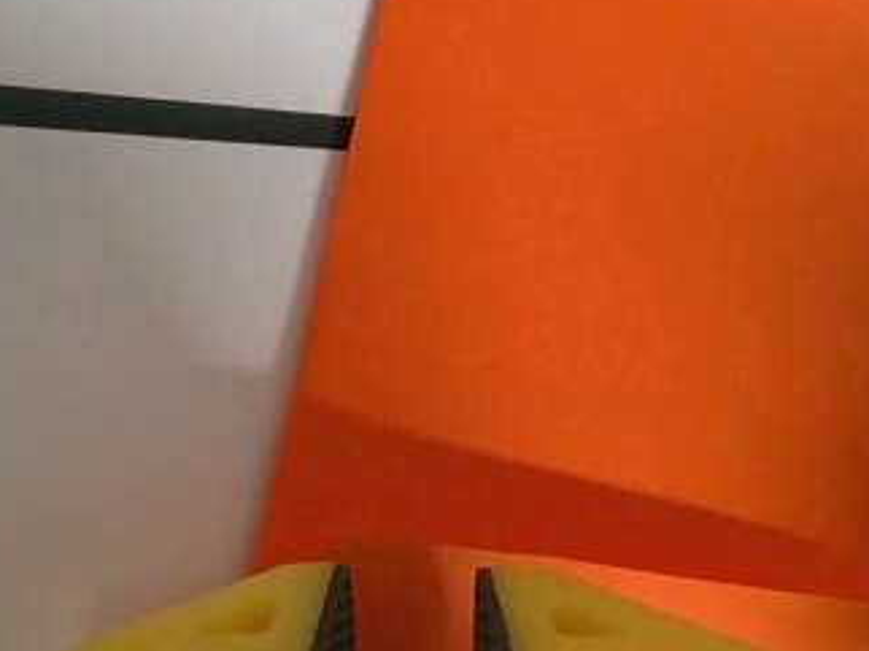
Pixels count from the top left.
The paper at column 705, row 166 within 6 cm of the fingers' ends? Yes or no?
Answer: no
